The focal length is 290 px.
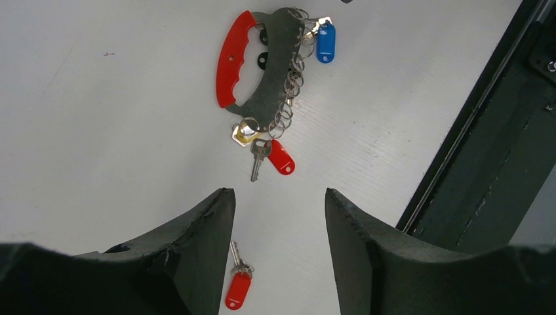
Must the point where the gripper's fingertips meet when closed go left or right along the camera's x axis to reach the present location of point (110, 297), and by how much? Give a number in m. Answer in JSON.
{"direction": "left", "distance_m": 0.029}

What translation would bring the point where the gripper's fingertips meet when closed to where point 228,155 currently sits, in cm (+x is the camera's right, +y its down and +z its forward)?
(-6.3, -2.3, 19.8)

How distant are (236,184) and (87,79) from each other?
0.213 m

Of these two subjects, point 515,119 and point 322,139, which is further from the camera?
point 515,119

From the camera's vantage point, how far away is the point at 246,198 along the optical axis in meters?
0.351

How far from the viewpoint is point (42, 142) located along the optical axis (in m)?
0.327

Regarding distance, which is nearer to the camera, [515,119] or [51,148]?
[51,148]

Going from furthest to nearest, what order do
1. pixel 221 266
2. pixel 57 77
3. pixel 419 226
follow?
1. pixel 419 226
2. pixel 57 77
3. pixel 221 266

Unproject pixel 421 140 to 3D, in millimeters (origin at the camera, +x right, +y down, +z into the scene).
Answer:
(182, -25, 371)

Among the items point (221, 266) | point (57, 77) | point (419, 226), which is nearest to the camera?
point (221, 266)

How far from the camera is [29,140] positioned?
1.067ft

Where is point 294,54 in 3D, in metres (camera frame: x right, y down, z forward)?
(0.015, -0.126, 0.343)

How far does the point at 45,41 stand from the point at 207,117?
0.202 metres

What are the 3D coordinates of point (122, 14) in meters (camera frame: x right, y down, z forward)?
(-0.187, -0.171, 0.330)

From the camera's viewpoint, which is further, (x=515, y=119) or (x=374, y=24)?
(x=515, y=119)

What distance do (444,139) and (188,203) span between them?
13.42 inches

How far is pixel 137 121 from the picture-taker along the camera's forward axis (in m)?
0.336

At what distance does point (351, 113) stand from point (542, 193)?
0.974ft

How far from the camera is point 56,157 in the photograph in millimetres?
329

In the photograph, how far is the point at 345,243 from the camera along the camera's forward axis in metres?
0.104

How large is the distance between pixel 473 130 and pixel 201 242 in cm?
41.0

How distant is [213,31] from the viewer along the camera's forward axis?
0.341 metres

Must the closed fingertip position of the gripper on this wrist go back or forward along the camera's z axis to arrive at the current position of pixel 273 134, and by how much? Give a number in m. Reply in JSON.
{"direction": "forward", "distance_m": 0.202}

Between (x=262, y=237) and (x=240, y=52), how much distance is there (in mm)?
228

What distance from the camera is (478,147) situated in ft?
1.250

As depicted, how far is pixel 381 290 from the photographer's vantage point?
2.65 inches

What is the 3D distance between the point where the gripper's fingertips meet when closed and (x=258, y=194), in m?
0.207
